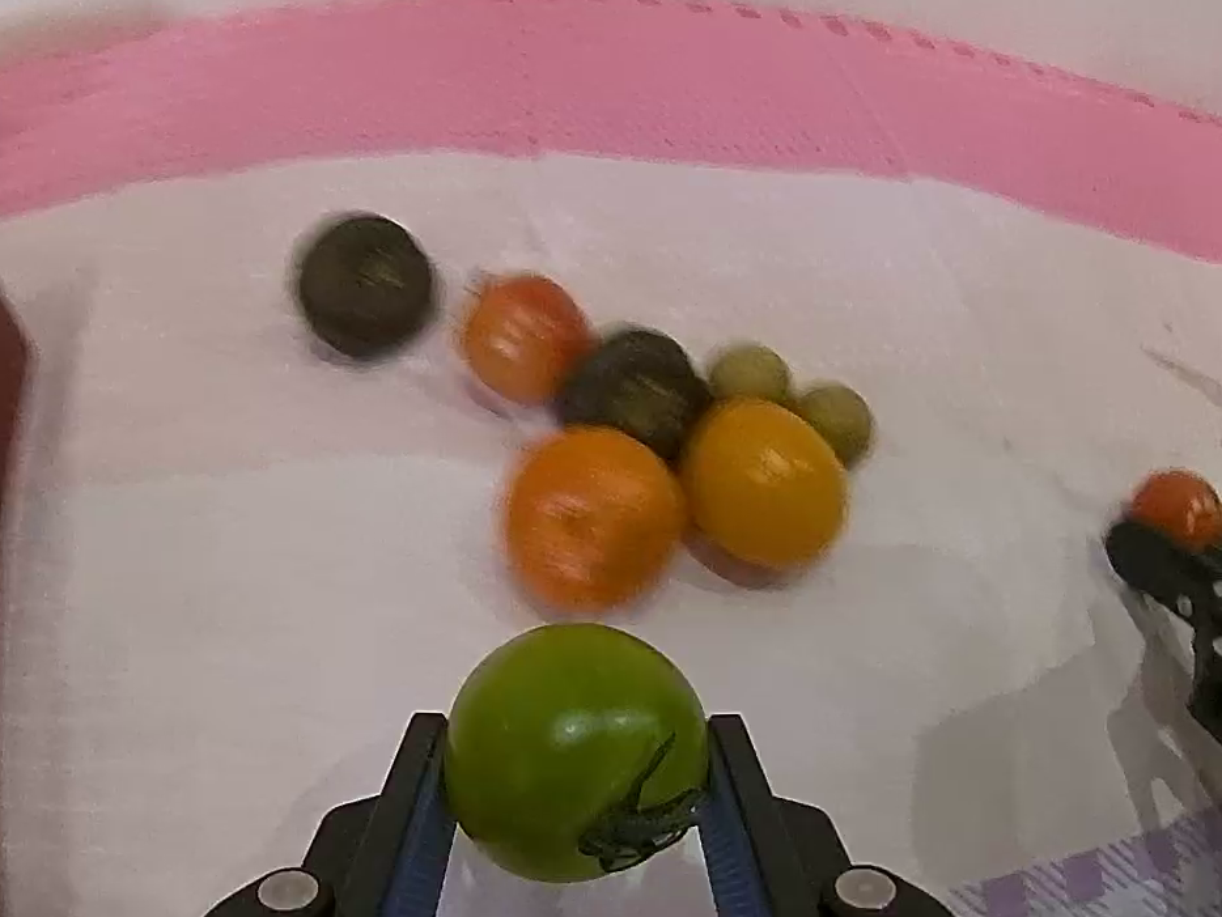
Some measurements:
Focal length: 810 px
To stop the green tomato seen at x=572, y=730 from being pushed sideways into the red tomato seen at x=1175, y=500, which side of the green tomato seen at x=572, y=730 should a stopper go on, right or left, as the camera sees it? Right.
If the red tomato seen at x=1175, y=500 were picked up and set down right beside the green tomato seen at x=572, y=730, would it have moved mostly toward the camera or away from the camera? Toward the camera.
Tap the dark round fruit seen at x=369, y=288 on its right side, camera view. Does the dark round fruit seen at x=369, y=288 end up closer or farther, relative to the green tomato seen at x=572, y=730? Farther.
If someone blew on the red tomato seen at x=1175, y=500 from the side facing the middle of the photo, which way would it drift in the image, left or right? Right.
